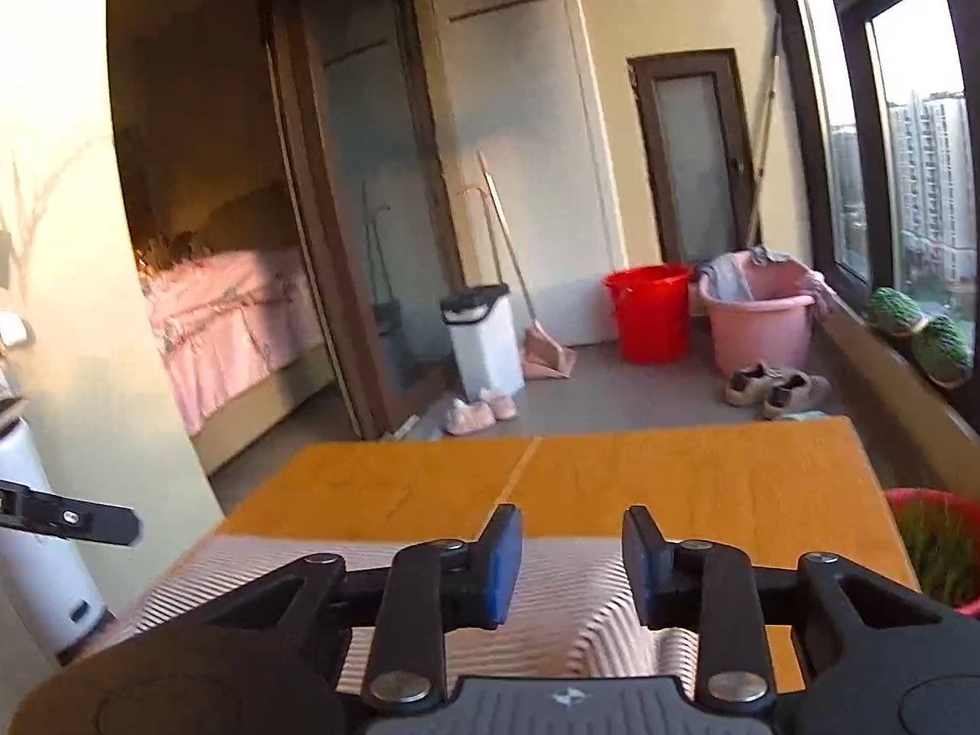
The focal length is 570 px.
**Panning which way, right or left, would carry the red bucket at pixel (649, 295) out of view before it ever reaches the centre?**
left

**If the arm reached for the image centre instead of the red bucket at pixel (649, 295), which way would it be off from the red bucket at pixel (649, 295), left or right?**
left

